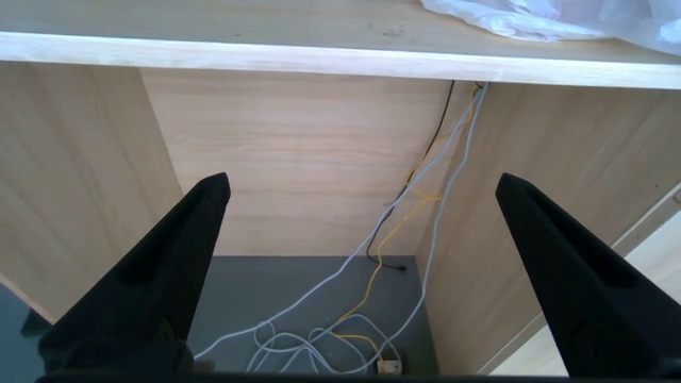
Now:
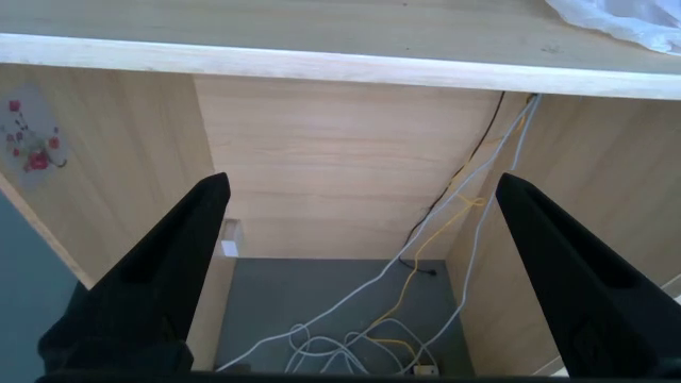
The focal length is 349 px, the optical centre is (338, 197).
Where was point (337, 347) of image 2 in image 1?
[302, 343]
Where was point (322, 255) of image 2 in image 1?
[291, 252]
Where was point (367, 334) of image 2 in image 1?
[332, 330]
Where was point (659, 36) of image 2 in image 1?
[497, 20]
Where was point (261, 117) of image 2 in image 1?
[213, 114]
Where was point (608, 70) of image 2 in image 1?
[437, 51]
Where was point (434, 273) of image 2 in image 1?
[404, 269]
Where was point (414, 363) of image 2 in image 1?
[376, 357]
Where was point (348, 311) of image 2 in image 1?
[314, 307]
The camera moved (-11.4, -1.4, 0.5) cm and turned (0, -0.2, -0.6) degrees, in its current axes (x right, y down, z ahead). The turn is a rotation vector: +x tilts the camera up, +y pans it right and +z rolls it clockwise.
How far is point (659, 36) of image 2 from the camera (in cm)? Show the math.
Match in image 1: (497, 20)
Lens distortion: small
Without the rotation = (497, 20) rotated by (0, 0.2, 0.6) degrees = (500, 21)
Shift in x = 500 - 659 = -159 px
Pixels from centre = 500 - 338 = 162 px
Depth = (focal length * move right - pixels from centre * move ahead) / shift = (349 * (-11.4) - 162 * 0.5) / (-159) = (-3978.6 - 81) / (-159) = -4059.6 / (-159) = 25.5 cm
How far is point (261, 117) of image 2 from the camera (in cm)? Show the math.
Match in image 1: (213, 114)
Lens distortion: small
Without the rotation = (213, 114) rotated by (0, 0.2, 0.6) degrees = (215, 113)
Shift in x = 215 - 261 = -46 px
Pixels from centre = 215 - 338 = -123 px
Depth = (focal length * move right - pixels from centre * move ahead) / shift = (349 * (-11.4) - (-123) * 0.5) / (-46) = (-3978.6 - (-61.5)) / (-46) = -3917.1 / (-46) = 85.2 cm
